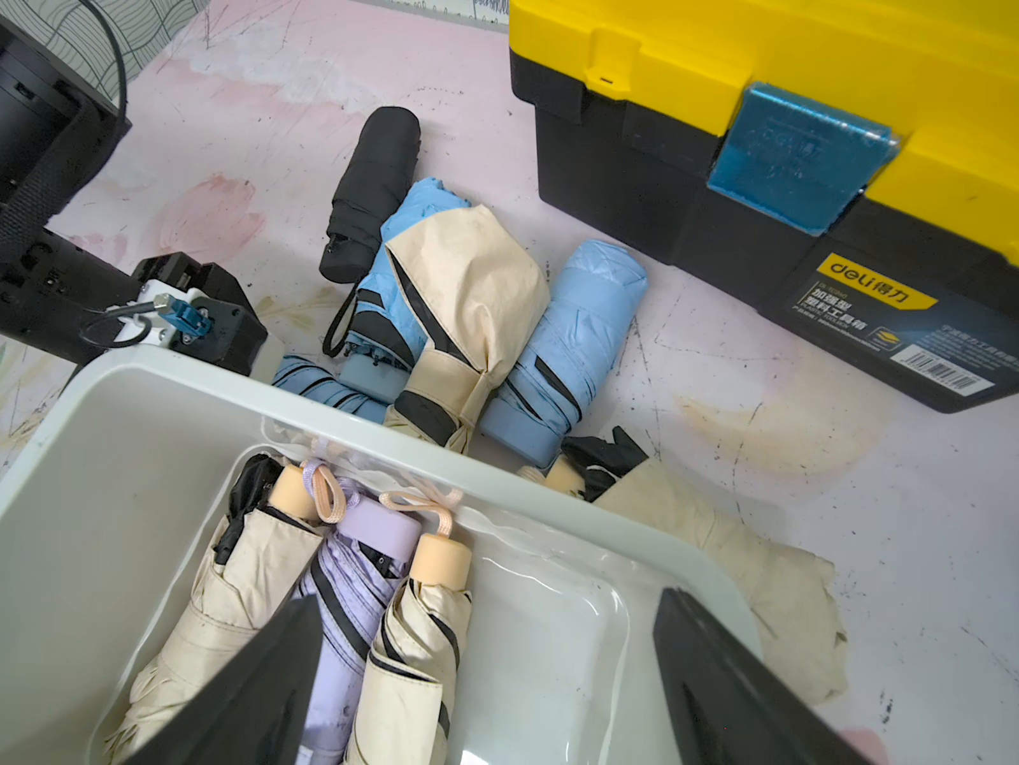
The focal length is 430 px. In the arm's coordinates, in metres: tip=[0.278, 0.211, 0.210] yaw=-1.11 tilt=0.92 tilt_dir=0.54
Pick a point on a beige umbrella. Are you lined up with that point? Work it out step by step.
Beige umbrella: pixel (406, 707)
Where the gripper would land if lowered straight down: (513, 606)
Gap right in the picture ≈ -0.049 m
Gap up in the picture ≈ -0.039 m
Picture right, in the arm's axes = (cos(yaw), sin(yaw)) = (cos(-1.11), sin(-1.11)) = (0.445, -0.896)
Picture up, in the arm's axes = (-sin(yaw), cos(yaw)) = (0.896, 0.445)
Move = gap right × picture right + gap up × picture up = -0.049 × (0.445, -0.896) + (-0.039) × (0.896, 0.445) = (-0.057, 0.027) m
Target = tip + move = (0.278, 0.211) + (-0.057, 0.027) = (0.221, 0.238) m
Length of the move = √((-0.057)² + 0.027²) = 0.063 m
Lined up (within 0.02 m)? 0.063 ≥ 0.02, so no
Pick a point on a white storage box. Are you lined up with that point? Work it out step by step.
White storage box: pixel (49, 607)
Where the gripper would land if lowered straight down: (513, 606)
Gap right in the picture ≈ -0.217 m
Gap up in the picture ≈ -0.003 m
Picture right, in the arm's axes = (cos(yaw), sin(yaw)) = (cos(-1.11), sin(-1.11)) = (0.445, -0.896)
Picture up, in the arm's axes = (-sin(yaw), cos(yaw)) = (0.896, 0.445)
Move = gap right × picture right + gap up × picture up = -0.217 × (0.445, -0.896) + (-0.003) × (0.896, 0.445) = (-0.099, 0.193) m
Target = tip + move = (0.278, 0.211) + (-0.099, 0.193) = (0.179, 0.404) m
Length of the move = √((-0.099)² + 0.193²) = 0.217 m
Lined up (within 0.02 m)? 0.217 ≥ 0.02, so no
